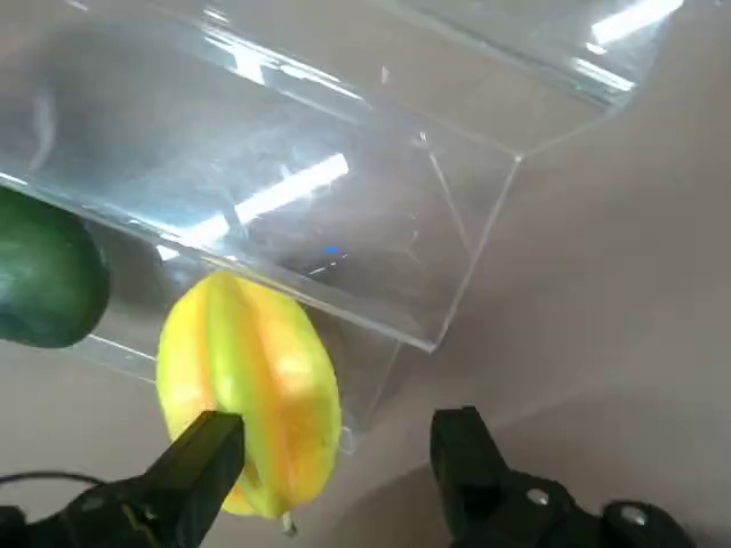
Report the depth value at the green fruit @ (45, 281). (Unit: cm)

17.0 centimetres

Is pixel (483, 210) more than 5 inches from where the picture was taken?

Yes

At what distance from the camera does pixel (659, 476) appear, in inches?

10.9 inches

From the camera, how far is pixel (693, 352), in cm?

26.6 centimetres

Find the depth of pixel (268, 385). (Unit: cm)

17.4 centimetres

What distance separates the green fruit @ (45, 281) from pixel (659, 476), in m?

0.350 metres

